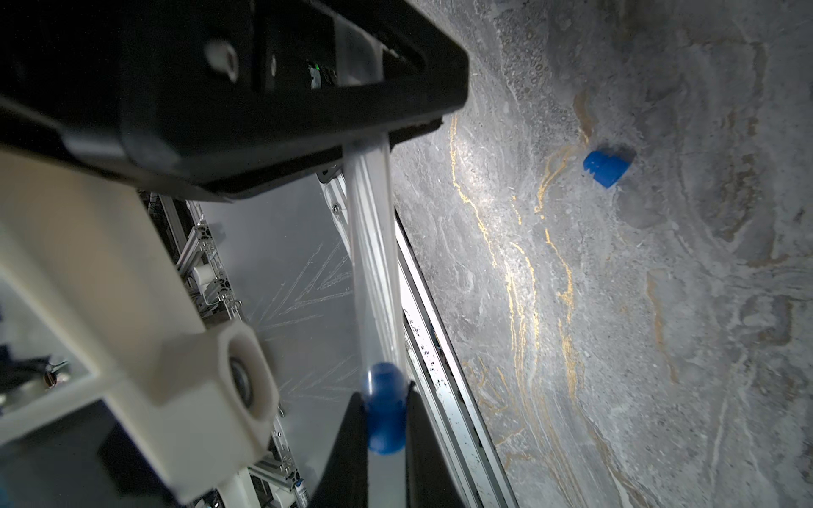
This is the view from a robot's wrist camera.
Where is the blue stopper at x=608, y=168 relative to my fingertips, in my own frame in cm?
Travel 12.3cm to the right, 5.3cm up and 10.6cm forward.

